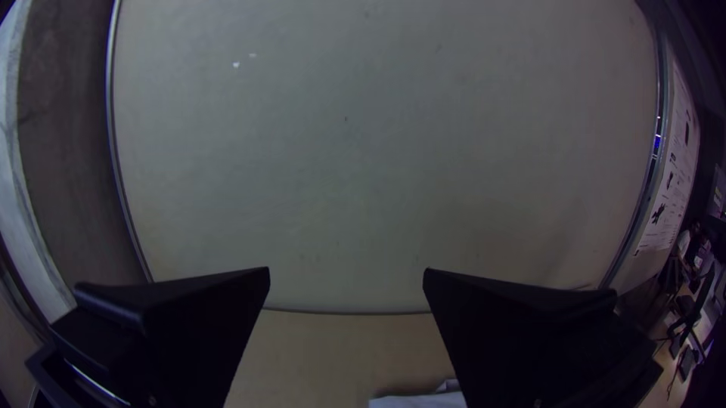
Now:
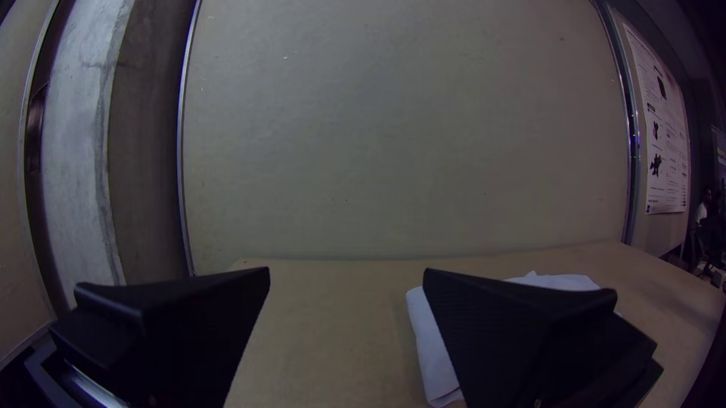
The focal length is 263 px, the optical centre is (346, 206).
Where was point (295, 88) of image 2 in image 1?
[249, 118]
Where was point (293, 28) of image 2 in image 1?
[248, 18]
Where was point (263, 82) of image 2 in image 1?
[205, 106]
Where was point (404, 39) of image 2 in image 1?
[421, 50]
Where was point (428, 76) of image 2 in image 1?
[441, 114]
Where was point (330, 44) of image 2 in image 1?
[304, 48]
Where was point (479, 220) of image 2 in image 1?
hidden
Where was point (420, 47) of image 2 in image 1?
[441, 66]
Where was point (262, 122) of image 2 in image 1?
[208, 162]
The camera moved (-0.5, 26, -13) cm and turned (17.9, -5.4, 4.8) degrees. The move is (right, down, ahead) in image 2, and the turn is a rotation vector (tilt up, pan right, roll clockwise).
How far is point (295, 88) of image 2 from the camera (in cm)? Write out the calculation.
Same point in image 1: (249, 118)
Lens distortion: too large to triangulate
Estimated depth ~ 53.2 cm
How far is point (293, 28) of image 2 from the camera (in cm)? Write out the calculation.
Same point in image 1: (248, 18)
Lens distortion: too large to triangulate
Estimated depth ~ 50.1 cm
